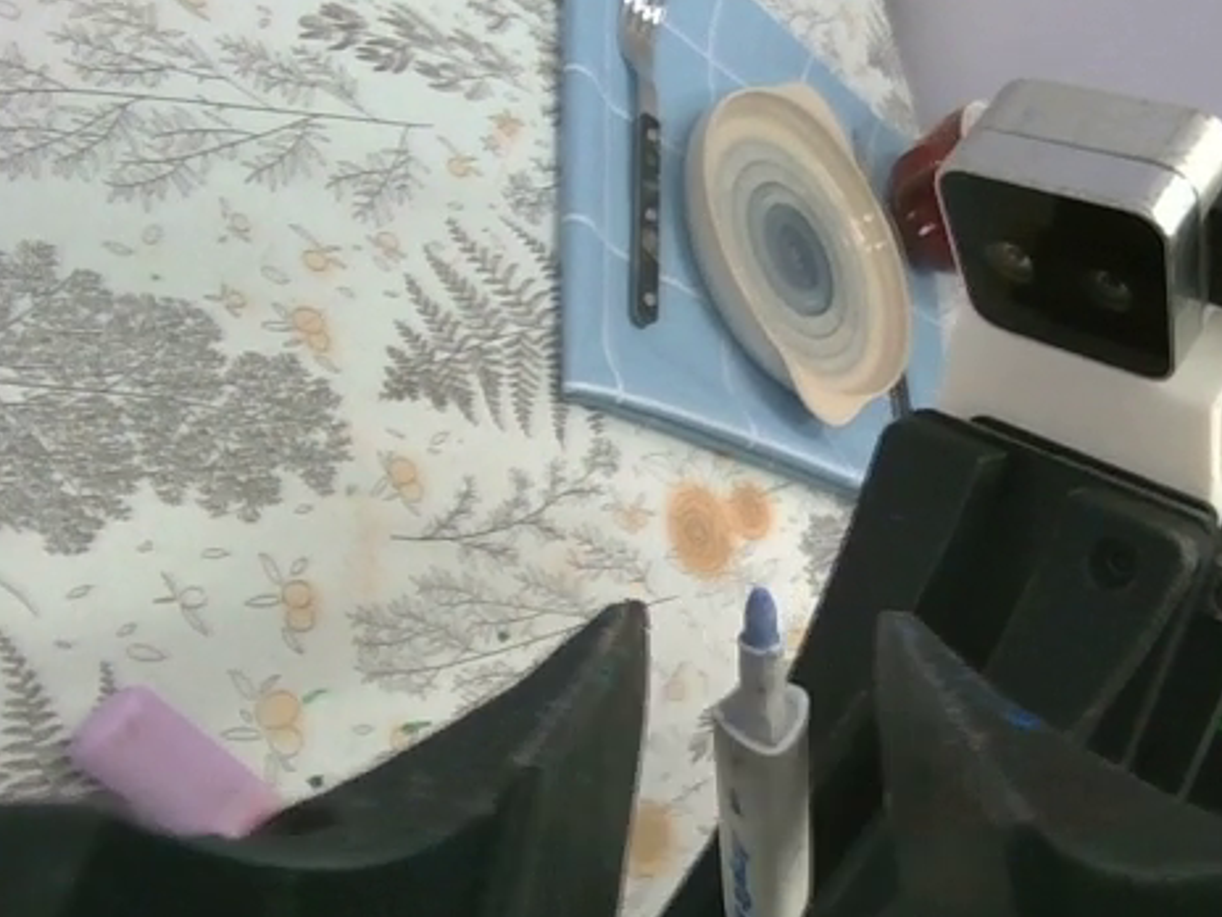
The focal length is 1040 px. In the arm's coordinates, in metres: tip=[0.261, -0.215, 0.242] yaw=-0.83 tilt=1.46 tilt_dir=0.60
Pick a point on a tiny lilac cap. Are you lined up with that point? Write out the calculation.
Tiny lilac cap: pixel (175, 776)
Where the gripper would land if it went straight down: (749, 635)
Gap right in the image ≈ 0.002 m
Gap up in the image ≈ 0.011 m, after correcting for the viewing angle (in raw pixels, the point is below the landing spot)
Image right, in the arm's axes = (cos(yaw), sin(yaw)) = (cos(-0.83), sin(-0.83)) = (0.675, -0.738)
Image up, in the arm's axes = (-sin(yaw), cos(yaw)) = (0.738, 0.675)
Move = gap right × image right + gap up × image up = 0.002 × (0.675, -0.738) + 0.011 × (0.738, 0.675) = (0.009, 0.006) m
New position = tip + move = (0.261, -0.215) + (0.009, 0.006) = (0.270, -0.209) m
Distance to move = √(0.009² + 0.006²) = 0.011 m
Lined up (within 0.02 m)? 0.011 < 0.02, so yes
